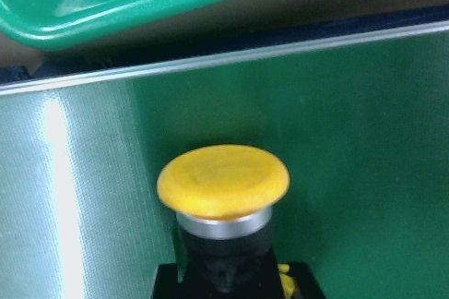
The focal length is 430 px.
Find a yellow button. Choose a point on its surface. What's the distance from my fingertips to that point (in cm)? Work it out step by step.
Where the fingertips would meet: pixel (231, 289), depth ≈ 16.0 cm
Yellow button: pixel (221, 183), depth ≈ 13.0 cm
Forward = object depth − fingertip depth = 13.0 − 16.0 = -3.0 cm
Right of the fingertips ≈ -0.5 cm
Down from the fingertips ≈ -4.3 cm
Straight-line distance = √(forward² + right² + down²) = √((-3.0)² + (-0.5)² + (-4.3)²) = 5.3 cm
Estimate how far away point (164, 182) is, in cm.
13.4
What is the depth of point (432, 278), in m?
0.161
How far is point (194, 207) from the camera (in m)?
0.126
